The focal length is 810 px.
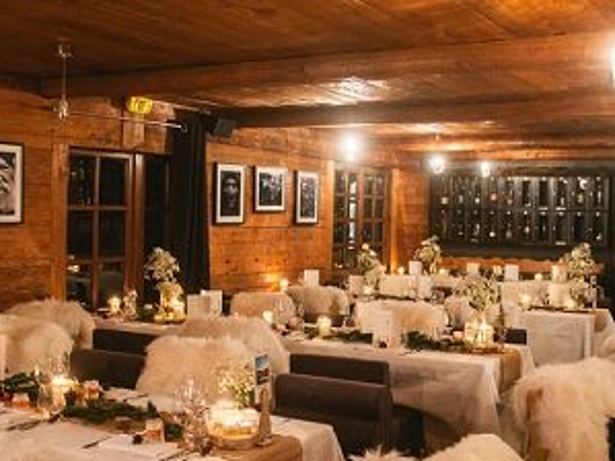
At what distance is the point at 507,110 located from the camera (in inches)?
321

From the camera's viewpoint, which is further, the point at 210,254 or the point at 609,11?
the point at 210,254

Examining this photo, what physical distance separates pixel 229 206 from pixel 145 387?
511 cm

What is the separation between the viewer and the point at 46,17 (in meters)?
5.24

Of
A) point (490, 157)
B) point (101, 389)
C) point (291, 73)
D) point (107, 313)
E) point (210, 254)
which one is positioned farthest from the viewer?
point (490, 157)

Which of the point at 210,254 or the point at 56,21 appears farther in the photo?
the point at 210,254

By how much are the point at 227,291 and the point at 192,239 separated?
105cm

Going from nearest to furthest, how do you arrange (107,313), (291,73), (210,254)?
(291,73) < (107,313) < (210,254)

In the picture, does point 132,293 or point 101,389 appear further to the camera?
point 132,293

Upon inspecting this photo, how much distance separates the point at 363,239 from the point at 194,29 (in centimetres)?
793

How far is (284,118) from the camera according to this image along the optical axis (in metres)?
9.30

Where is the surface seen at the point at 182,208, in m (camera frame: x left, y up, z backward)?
(1.34, 0.23, -8.72)

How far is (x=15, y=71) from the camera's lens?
7171mm

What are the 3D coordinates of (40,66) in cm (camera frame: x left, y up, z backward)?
(227, 139, -695)

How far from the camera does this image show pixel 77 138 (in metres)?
7.81

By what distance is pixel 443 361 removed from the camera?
216 inches

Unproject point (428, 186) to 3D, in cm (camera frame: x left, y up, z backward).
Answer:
(-230, 84, -1514)

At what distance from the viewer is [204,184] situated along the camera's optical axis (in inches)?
349

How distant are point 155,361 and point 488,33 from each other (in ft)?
9.58

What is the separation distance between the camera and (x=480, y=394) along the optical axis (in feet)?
17.4

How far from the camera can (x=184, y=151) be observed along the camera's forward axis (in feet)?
28.9

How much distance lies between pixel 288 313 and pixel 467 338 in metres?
1.84

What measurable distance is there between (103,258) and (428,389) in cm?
412
